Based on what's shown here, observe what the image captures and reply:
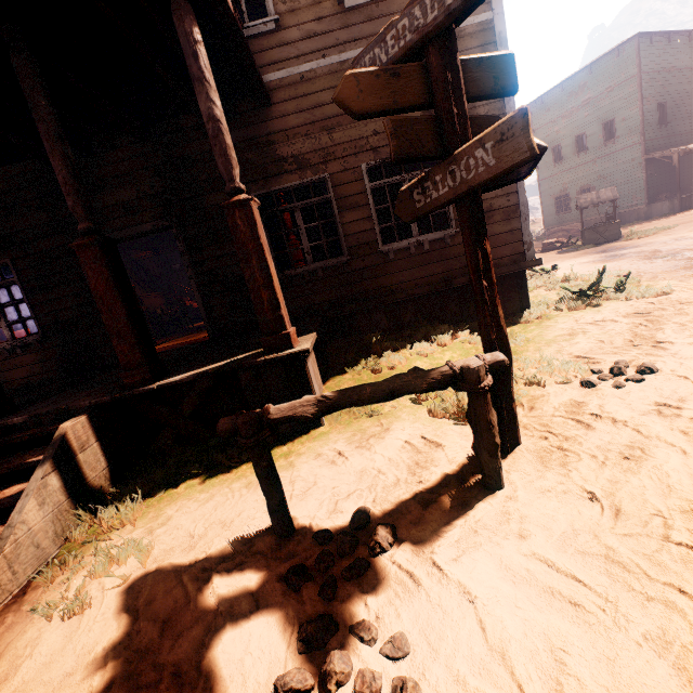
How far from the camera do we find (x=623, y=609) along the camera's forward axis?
1.48 meters

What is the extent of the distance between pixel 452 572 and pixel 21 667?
2452mm

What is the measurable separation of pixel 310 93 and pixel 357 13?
1.40m

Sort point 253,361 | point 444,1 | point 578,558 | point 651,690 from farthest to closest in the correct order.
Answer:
point 253,361 > point 444,1 > point 578,558 > point 651,690

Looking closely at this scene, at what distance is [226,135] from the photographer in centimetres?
353

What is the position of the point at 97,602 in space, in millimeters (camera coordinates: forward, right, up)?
(2283, -1637, -1687)

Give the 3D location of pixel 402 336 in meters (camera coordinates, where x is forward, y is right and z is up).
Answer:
(6.14, 0.99, 0.18)

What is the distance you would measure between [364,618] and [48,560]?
9.31 feet

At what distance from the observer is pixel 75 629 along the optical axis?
2119 millimetres

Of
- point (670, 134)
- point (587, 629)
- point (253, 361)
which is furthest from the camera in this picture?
point (670, 134)

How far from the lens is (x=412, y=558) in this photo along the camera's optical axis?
2.02 metres

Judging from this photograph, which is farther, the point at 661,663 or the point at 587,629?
the point at 587,629

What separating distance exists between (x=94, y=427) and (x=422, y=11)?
178 inches

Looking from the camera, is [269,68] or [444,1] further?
[269,68]

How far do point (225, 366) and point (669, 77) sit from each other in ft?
113

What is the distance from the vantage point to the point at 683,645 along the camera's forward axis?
51.6 inches

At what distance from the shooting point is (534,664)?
139 centimetres

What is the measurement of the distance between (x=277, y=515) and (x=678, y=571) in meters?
2.15

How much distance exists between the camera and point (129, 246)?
15008 millimetres

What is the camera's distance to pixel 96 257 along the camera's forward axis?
3.68 meters

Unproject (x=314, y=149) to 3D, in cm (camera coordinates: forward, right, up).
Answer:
(600, -55, 341)

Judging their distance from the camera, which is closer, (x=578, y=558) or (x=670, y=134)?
(x=578, y=558)

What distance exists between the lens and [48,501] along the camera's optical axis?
9.77ft
